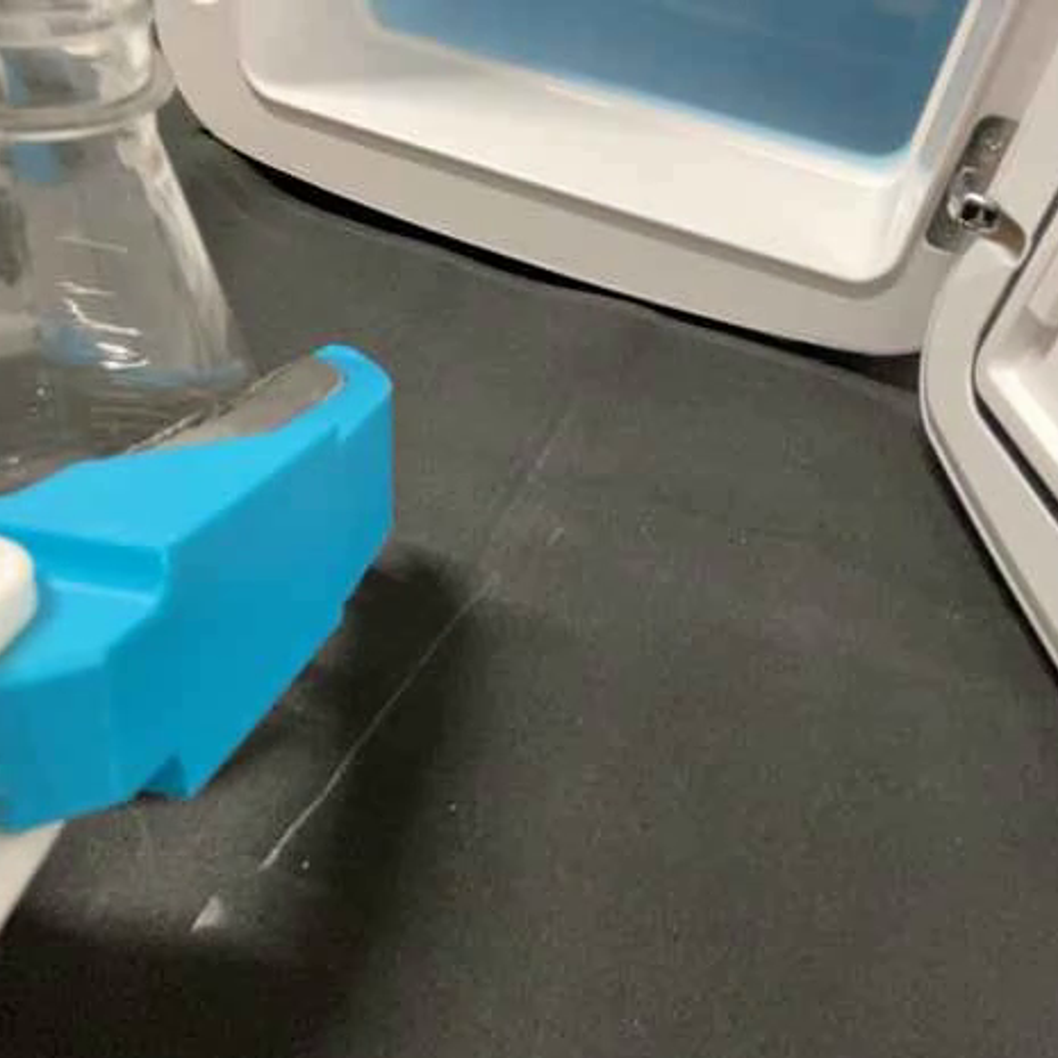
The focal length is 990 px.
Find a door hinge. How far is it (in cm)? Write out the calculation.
Pixel: (968, 215)
Edge pixels: (976, 238), (979, 122)
Apparent span = sqrt((979 - 976)^2 + (238 - 122)^2) = 116 px
Physical span ≈ 3.0 cm
Distance = focal length * physical span / apparent span = 990 * 3.0 / 116 = 25.6 cm
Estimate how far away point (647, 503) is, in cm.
24.7
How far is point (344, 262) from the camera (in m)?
0.31
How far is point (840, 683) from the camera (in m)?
0.21
